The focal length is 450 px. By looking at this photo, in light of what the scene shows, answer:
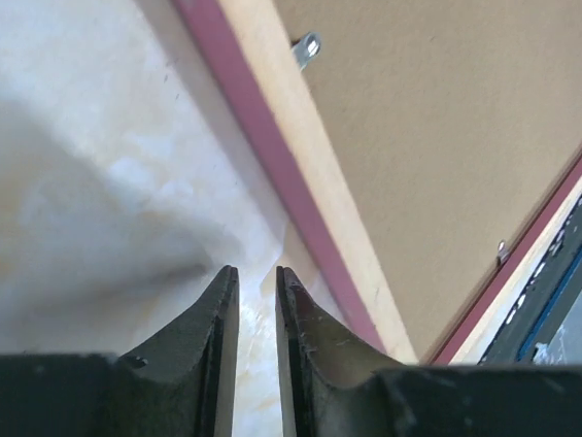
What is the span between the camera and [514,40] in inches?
9.25

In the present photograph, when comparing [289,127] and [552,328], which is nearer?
[289,127]

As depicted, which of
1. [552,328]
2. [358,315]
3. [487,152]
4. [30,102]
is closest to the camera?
[30,102]

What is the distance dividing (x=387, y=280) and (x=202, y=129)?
0.125 metres

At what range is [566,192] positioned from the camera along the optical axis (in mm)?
334

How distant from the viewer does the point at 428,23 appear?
0.186 meters

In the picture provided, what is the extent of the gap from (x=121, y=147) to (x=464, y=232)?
0.663 feet

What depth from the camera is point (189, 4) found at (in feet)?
0.386

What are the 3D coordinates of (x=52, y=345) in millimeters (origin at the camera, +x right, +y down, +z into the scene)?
(-68, 36, 122)

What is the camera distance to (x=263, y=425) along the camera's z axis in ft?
0.650

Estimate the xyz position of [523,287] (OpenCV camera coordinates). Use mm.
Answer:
(189, 56, 377)

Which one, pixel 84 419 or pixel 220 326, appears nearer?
pixel 84 419

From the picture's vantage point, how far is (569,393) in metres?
0.033

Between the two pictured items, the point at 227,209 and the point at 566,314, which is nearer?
the point at 227,209

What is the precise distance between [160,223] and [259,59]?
56mm

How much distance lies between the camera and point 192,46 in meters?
0.125

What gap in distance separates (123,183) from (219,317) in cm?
5.1

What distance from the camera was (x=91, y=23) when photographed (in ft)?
0.346

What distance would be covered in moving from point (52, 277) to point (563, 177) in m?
0.346

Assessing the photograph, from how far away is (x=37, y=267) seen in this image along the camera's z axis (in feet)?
0.370

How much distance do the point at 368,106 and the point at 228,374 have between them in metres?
0.120

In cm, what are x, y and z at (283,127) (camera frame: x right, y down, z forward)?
(-0.3, -2.8, 13.8)

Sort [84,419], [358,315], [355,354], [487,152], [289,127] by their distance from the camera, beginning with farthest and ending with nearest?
[487,152] > [358,315] > [289,127] > [355,354] > [84,419]
